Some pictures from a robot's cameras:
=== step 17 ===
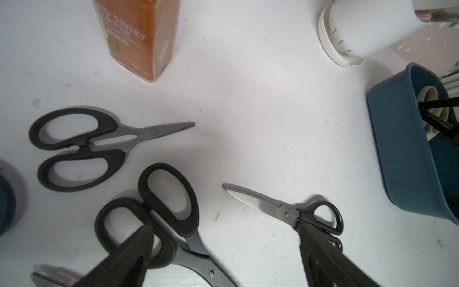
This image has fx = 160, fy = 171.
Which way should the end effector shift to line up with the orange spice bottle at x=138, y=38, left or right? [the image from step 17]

Left.

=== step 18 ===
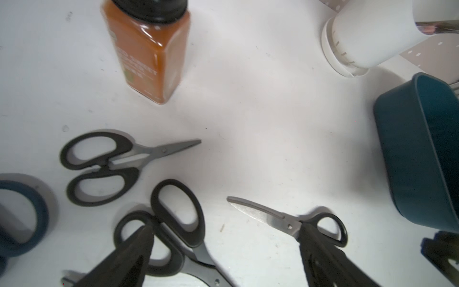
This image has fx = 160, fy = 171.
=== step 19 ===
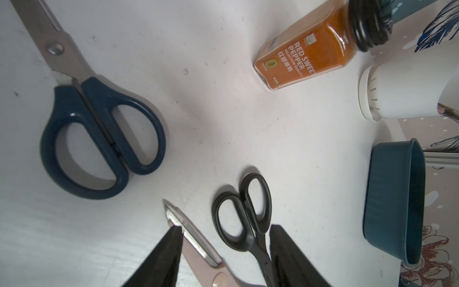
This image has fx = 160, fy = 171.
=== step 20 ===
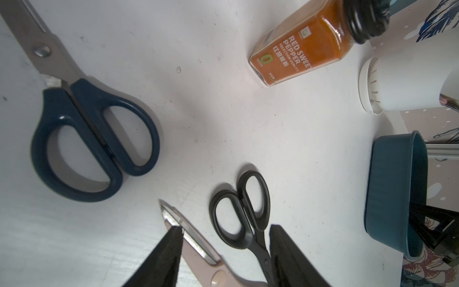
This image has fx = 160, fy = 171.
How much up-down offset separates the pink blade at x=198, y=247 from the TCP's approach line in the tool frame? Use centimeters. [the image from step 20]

Down by 6.1 cm.

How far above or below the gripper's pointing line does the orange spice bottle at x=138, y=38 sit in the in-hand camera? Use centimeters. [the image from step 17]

Up by 9.7 cm.

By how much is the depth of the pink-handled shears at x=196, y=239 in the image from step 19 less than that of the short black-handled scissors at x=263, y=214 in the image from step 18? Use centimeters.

4.1 cm.

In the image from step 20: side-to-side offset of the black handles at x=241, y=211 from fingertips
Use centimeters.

Right by 1.6 cm.

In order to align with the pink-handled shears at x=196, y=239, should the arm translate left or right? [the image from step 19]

Left.

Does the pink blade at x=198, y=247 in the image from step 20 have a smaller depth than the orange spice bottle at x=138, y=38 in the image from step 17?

No.

